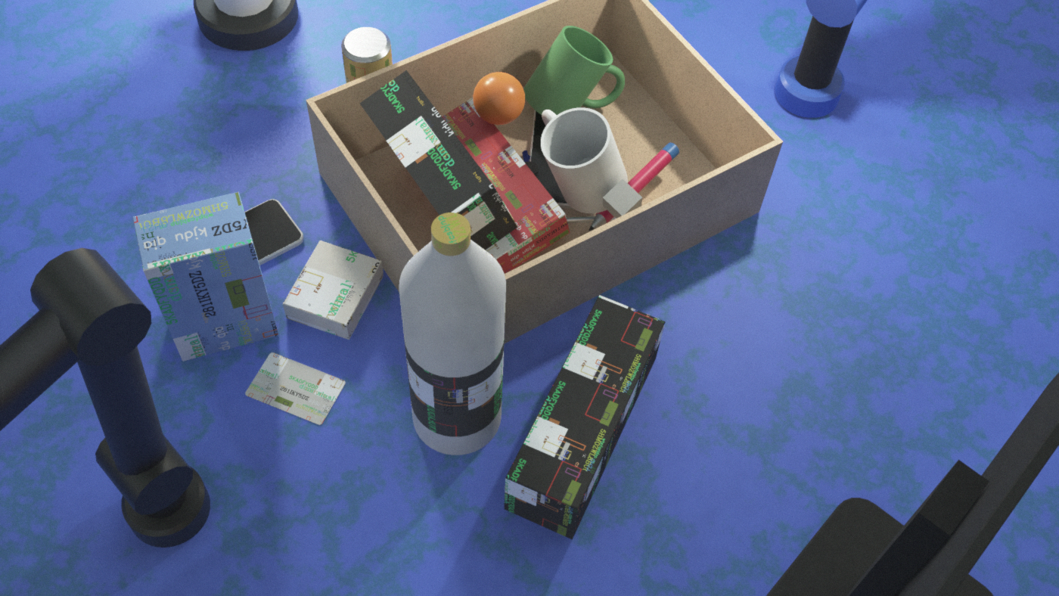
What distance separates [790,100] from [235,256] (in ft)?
2.248

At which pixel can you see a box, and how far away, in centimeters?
[438,159], 113.3 centimeters

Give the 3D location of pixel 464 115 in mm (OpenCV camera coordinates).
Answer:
(-73, -203, 1268)

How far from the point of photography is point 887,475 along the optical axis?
111.4 cm

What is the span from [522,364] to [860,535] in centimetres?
36.6

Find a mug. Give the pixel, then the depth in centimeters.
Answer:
[579,147], 123.5 centimeters

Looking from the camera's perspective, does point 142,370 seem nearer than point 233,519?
Yes

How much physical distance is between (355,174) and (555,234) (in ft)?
0.723

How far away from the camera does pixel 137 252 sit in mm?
1224

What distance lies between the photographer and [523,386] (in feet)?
3.783

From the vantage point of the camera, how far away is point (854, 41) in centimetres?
144.1

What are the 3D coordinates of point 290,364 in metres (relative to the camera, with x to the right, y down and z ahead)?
(-0.242, 0.067, 1.156)

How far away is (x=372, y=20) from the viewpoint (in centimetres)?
142.9

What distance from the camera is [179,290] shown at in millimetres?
1058

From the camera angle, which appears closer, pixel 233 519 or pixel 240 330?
pixel 233 519

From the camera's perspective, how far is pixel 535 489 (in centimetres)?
101.2

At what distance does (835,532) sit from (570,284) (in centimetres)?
35.1

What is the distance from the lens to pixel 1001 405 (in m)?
1.162

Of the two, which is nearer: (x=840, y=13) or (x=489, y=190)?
(x=489, y=190)
